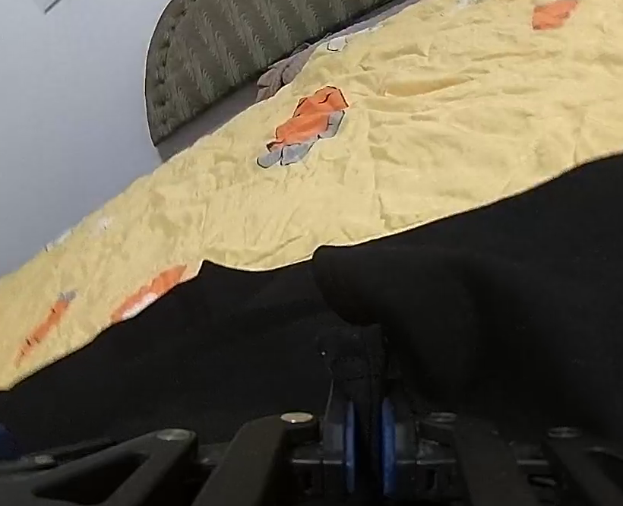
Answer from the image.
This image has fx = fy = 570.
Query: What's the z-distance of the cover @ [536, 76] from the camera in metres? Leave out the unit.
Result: 0.353
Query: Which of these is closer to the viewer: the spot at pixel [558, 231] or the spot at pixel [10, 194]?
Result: spot at pixel [558, 231]
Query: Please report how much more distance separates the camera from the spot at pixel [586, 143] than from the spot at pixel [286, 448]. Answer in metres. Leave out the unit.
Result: 0.163
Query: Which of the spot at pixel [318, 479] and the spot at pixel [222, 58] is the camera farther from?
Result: spot at pixel [222, 58]
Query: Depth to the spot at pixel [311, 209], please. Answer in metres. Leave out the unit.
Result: 0.383
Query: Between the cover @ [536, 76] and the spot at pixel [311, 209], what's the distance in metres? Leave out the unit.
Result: 0.181
